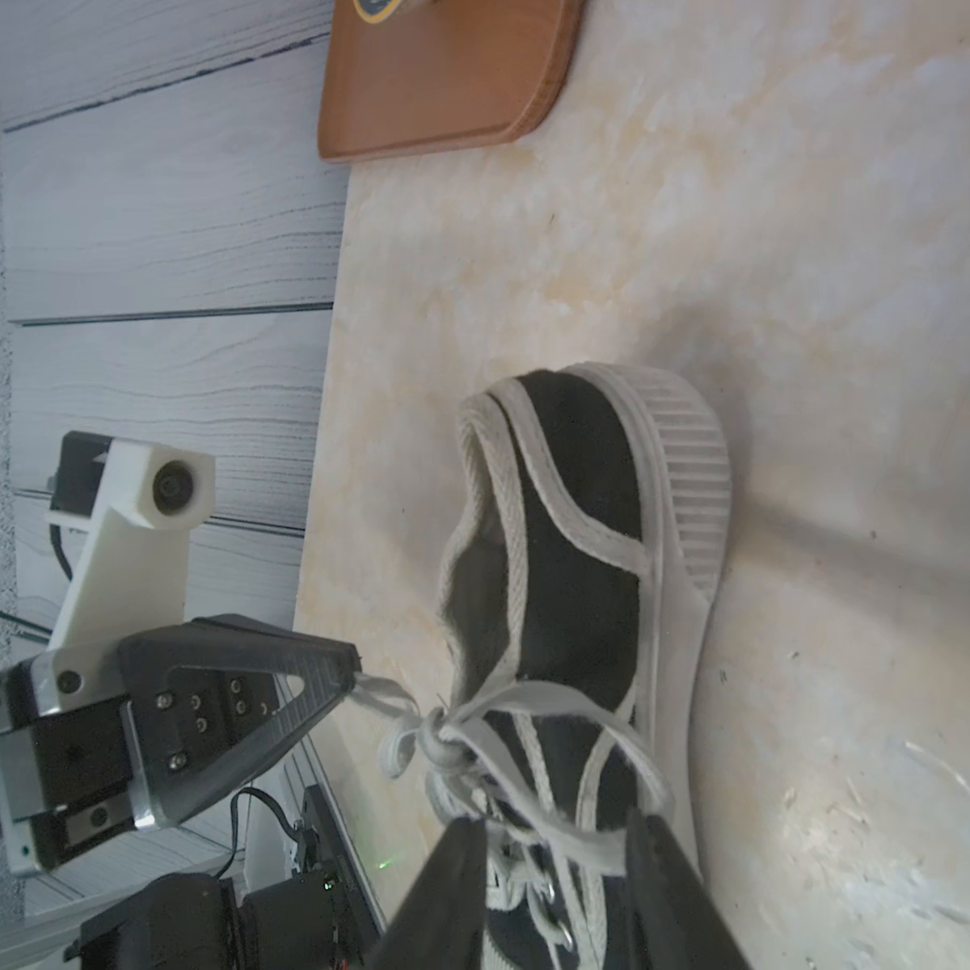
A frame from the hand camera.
> how far forward must the claw go to be level with the brown tray near (441, 78)
Tell me briefly.
Approx. 33.1 centimeters.
> fingers -> the shoe near (587, 543): lateral, vertical, depth? Reply in plain English.
Should be 0.6 centimeters to the right, 1.8 centimeters up and 6.1 centimeters forward.
> teleop check: sideways distance from claw to the brown tray near (441, 78)? Tell me briefly.
About 7.2 centimeters to the left, I think.
> up or down, gripper frame, gripper line to the brown tray near (441, 78), how far
Tell me briefly.
You need 15.9 centimeters up.
